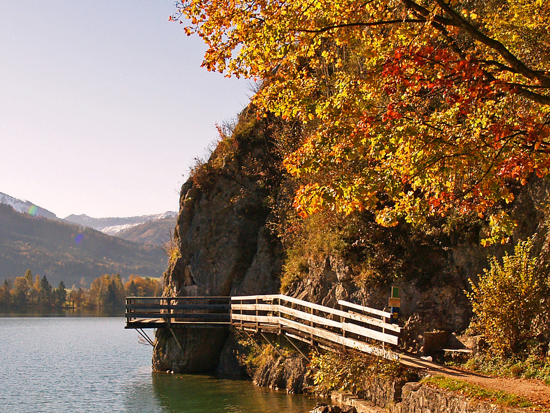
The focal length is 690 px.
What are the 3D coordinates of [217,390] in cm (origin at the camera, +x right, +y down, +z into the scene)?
(-194, 623, 2344)

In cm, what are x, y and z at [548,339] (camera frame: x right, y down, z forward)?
(629, 306, 1572)

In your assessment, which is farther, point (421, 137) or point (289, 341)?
point (289, 341)

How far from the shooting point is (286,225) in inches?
1079

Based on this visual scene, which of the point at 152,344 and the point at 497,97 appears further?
the point at 152,344

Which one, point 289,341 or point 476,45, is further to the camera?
point 289,341

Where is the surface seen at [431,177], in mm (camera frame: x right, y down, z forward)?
(2321, -436, 10091)

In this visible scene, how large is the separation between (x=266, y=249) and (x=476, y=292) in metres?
13.7

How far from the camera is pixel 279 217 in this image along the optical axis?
91.9 feet

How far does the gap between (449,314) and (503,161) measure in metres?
10.2

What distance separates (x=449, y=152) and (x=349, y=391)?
32.9 feet

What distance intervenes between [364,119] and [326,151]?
1.12 m

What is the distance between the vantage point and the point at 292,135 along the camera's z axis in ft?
92.9

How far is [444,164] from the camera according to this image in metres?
9.97

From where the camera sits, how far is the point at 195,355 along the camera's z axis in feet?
96.1

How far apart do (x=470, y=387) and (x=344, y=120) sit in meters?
5.75

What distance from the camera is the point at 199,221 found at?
3155 centimetres

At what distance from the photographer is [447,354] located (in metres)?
17.5

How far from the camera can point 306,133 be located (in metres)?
26.8

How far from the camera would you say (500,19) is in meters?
12.9

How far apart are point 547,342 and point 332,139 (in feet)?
26.1

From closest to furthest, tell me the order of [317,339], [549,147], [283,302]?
[549,147] → [317,339] → [283,302]

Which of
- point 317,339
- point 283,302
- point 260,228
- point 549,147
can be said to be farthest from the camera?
point 260,228
